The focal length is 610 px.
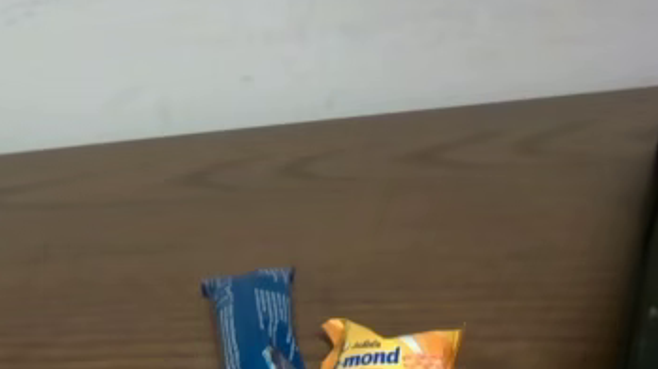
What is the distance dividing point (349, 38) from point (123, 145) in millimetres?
239

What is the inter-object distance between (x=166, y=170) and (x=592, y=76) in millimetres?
422

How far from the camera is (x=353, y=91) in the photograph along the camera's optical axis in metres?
0.617

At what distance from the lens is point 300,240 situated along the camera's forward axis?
431mm

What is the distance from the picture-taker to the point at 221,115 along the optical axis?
0.609 meters

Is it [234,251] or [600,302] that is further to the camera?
[234,251]

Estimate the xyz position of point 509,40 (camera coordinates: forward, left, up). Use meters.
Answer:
(0.617, -0.166, 0.135)

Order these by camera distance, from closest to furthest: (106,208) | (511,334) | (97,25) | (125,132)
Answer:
1. (511,334)
2. (106,208)
3. (97,25)
4. (125,132)

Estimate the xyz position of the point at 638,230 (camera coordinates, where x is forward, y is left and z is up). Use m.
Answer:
(0.437, -0.200, -0.031)

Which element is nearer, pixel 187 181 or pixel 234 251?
pixel 234 251

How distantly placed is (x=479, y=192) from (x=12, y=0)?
43.7cm

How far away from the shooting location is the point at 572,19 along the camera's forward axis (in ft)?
2.022

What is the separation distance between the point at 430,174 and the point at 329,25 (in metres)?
0.176

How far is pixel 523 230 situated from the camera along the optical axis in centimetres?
43.9

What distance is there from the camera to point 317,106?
619 millimetres

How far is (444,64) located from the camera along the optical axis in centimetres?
61.9

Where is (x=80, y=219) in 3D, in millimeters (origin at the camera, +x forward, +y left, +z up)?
(463, 198, -27)

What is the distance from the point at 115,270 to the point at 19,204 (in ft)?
0.489

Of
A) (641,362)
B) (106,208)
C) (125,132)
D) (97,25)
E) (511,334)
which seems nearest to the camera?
(641,362)

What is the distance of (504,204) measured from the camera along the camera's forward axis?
46.9cm

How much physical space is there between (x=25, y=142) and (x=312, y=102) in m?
0.295

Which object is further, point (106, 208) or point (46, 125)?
point (46, 125)

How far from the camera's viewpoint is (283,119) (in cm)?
62.0
